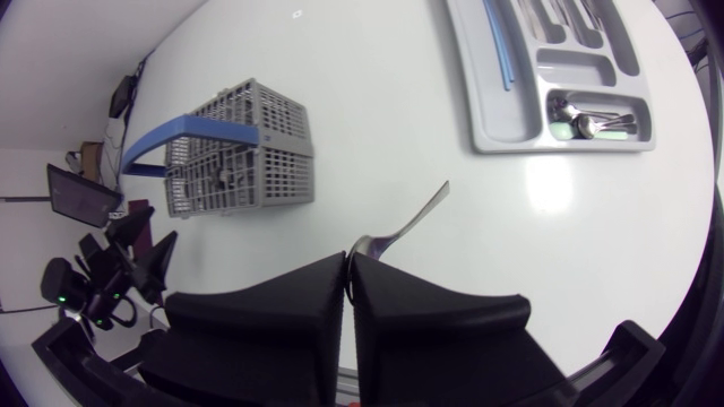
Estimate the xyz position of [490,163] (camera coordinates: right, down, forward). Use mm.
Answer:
(163, -32, 270)

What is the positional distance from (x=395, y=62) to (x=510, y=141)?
0.181 meters

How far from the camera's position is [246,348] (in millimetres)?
38

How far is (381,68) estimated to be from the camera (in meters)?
0.322

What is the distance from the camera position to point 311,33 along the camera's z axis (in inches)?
14.44

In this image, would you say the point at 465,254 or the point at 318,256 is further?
the point at 318,256

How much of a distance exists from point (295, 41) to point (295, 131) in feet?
0.604

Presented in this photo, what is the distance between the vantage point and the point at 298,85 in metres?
0.375

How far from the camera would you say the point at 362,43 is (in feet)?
1.090

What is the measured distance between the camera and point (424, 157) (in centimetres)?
30.2

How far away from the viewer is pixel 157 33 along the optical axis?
22.69 inches

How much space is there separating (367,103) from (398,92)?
4.5cm

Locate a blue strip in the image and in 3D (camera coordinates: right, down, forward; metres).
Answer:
(499,44), at (0.191, -0.188, 0.253)

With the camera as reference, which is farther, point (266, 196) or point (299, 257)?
point (299, 257)

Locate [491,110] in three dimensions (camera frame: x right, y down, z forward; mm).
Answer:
(168, -97, 267)

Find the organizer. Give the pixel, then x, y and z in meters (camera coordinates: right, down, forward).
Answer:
(488, 107), at (0.165, -0.100, 0.268)

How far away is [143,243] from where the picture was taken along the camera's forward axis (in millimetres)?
631

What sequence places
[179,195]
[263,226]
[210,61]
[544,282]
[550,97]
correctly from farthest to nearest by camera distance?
[210,61] → [263,226] → [179,195] → [544,282] → [550,97]

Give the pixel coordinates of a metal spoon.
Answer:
[403,226]

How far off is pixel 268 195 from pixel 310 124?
0.461 ft
